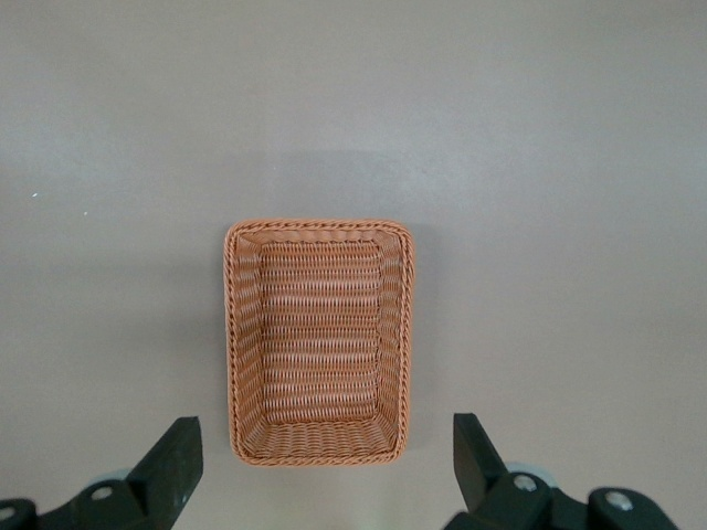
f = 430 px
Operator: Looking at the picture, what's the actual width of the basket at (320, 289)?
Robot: 24.1 centimetres
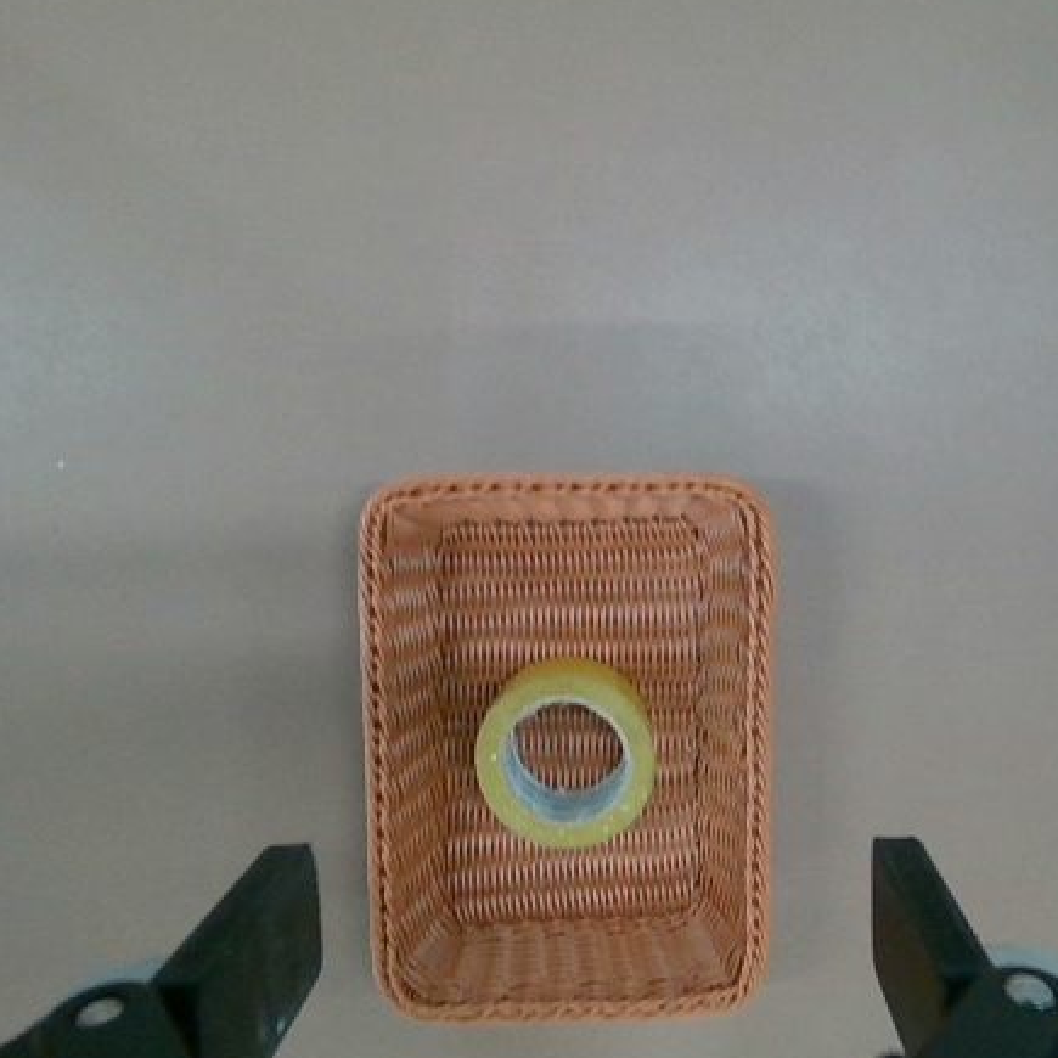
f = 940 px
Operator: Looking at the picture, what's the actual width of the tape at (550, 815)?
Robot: 11.0 centimetres
